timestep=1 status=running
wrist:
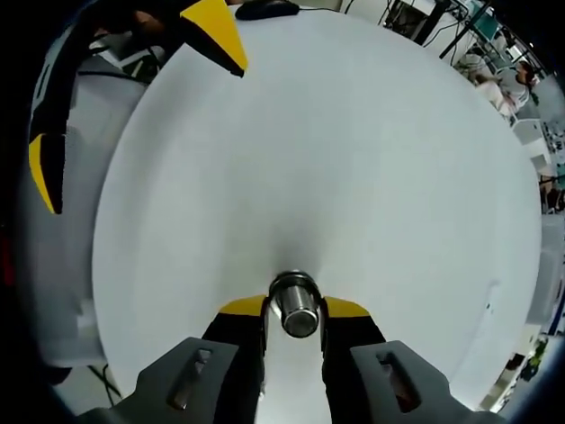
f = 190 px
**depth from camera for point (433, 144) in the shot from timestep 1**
The distance from the camera to point (433, 144) in the shot from timestep 1 is 16.3 cm.

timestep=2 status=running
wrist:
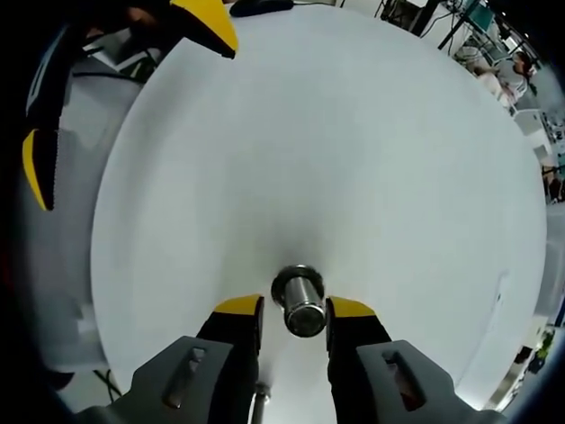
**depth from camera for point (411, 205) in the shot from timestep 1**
Looking through the camera, point (411, 205) in the shot from timestep 1 is about 15.4 cm away.

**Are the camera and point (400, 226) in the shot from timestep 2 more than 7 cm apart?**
yes

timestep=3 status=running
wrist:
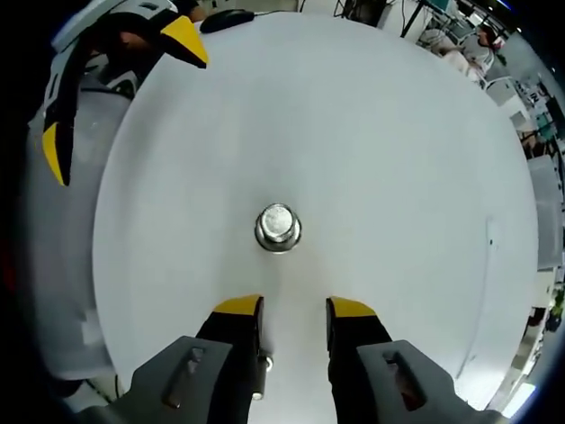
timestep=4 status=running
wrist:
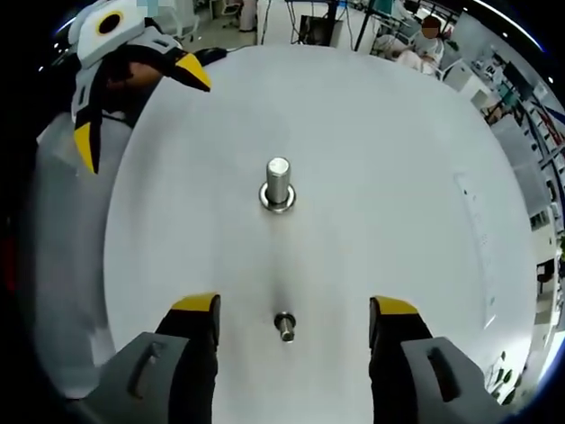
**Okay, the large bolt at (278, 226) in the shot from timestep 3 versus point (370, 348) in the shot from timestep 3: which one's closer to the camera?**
Of the large bolt at (278, 226) in the shot from timestep 3 and point (370, 348) in the shot from timestep 3, the lower depth value goes to point (370, 348) in the shot from timestep 3.

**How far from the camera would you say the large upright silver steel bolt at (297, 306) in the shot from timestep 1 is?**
The camera depth at the large upright silver steel bolt at (297, 306) in the shot from timestep 1 is 8.5 cm.

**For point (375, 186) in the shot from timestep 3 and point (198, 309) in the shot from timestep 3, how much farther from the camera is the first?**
Depth-wise, point (375, 186) in the shot from timestep 3 exceeds point (198, 309) in the shot from timestep 3 by 2.2 cm.

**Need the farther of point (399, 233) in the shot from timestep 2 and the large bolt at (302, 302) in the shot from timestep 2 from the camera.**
Measured from the camera, the farther of point (399, 233) in the shot from timestep 2 and the large bolt at (302, 302) in the shot from timestep 2 is point (399, 233) in the shot from timestep 2.

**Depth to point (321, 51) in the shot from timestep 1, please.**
The depth of point (321, 51) in the shot from timestep 1 is 17.9 cm.

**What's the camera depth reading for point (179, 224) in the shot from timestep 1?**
Looking through the camera, point (179, 224) in the shot from timestep 1 is about 15.1 cm away.

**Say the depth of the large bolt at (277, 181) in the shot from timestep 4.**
The distance from the camera to the large bolt at (277, 181) in the shot from timestep 4 is 14.5 cm.

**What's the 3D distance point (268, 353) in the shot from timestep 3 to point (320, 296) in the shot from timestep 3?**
The vector from point (268, 353) in the shot from timestep 3 to point (320, 296) in the shot from timestep 3 has a length of 7.3 cm.

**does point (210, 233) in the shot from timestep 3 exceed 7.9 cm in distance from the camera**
yes

